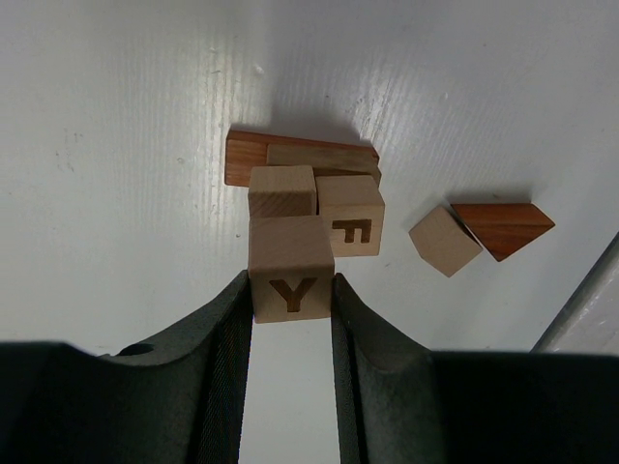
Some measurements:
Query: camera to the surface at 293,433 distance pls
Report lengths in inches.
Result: Depth: 16.1 in.
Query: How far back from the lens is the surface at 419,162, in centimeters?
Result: 24.1 cm, roughly.
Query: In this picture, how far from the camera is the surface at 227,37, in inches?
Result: Roughly 7.7 in from the viewpoint.
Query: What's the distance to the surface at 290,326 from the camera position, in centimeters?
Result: 31.6 cm from the camera.
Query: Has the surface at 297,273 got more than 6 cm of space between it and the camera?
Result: Yes
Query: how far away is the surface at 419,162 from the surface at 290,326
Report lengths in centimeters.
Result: I'd say 16.7 cm.
